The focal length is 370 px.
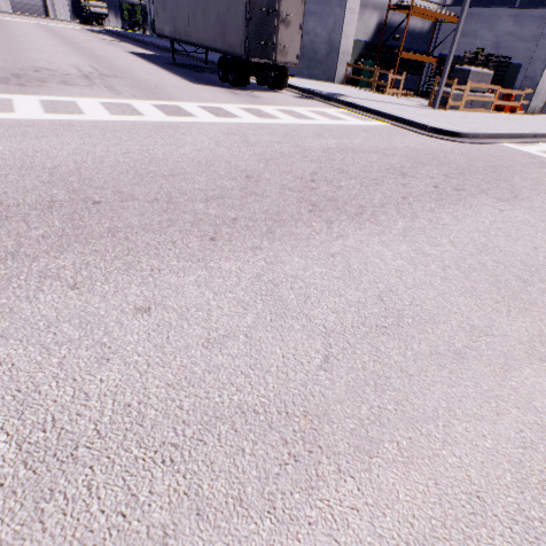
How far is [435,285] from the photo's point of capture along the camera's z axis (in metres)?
4.09

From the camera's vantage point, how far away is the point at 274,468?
2.12m

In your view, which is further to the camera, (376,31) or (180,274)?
(376,31)

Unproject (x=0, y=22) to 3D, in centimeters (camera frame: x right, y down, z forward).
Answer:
(-2639, -2428, 4012)

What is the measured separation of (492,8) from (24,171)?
26957 millimetres

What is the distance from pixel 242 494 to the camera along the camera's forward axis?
1.98m

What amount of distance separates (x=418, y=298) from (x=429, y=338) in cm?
66

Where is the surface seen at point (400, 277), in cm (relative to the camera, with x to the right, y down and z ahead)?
(150, 6, 418)

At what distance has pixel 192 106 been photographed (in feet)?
40.4

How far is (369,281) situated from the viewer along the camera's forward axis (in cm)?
403

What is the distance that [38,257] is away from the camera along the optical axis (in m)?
3.91

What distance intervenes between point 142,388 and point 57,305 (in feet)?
4.17

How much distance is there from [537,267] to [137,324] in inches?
196

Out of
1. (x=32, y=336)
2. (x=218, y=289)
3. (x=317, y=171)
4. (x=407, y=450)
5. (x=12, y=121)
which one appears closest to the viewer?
(x=407, y=450)

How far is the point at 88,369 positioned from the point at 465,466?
8.66 feet

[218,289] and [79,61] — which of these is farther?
[79,61]

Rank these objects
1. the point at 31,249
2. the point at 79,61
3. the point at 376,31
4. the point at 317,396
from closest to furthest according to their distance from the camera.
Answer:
the point at 317,396 < the point at 31,249 < the point at 79,61 < the point at 376,31

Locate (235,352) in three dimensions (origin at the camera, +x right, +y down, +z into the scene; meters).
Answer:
(-0.29, 0.65, 2.93)

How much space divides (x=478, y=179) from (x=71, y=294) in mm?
8542

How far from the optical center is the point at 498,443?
2338 mm

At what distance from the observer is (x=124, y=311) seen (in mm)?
3279

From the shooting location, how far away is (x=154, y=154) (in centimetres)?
738

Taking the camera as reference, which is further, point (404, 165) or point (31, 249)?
point (404, 165)
